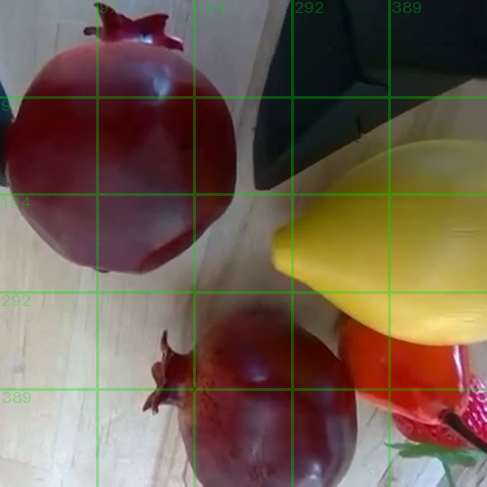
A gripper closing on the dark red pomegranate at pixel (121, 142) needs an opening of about 46mm.
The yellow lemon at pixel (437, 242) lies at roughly 90mm from the camera.
